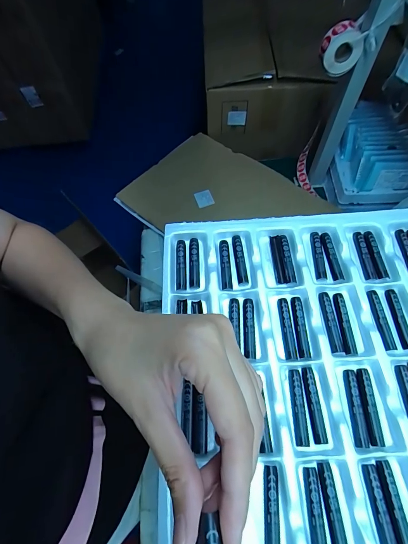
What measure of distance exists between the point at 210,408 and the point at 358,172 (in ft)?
2.307

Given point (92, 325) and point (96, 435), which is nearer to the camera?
point (92, 325)

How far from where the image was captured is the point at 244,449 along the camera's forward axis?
13.0cm

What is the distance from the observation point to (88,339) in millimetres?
183

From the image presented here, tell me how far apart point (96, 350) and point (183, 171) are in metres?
0.678

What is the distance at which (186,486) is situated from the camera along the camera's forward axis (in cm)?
13.4

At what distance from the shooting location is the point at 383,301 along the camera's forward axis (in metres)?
0.269

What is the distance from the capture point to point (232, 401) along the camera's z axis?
5.28 inches

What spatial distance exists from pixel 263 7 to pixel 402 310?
1.285 metres

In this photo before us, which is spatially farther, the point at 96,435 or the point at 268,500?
the point at 96,435

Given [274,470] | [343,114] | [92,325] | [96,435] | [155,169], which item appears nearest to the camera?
[92,325]

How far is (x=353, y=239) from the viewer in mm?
309

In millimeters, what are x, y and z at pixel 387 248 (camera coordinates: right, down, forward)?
(183, -24, 294)

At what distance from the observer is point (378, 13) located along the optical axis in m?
0.444

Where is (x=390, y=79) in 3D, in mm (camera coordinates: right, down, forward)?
(292, -301, 461)

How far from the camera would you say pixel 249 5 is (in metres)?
1.061

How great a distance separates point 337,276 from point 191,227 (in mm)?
153

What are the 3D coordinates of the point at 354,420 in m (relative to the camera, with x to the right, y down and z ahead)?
(0.115, 0.113, 0.226)

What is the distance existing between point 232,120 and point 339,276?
2.339ft

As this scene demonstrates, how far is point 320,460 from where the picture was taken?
0.215 meters

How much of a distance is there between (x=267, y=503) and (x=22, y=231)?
32.6cm

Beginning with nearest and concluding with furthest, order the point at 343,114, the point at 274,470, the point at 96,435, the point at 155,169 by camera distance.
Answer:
the point at 274,470 < the point at 96,435 < the point at 343,114 < the point at 155,169

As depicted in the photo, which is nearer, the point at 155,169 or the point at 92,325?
the point at 92,325
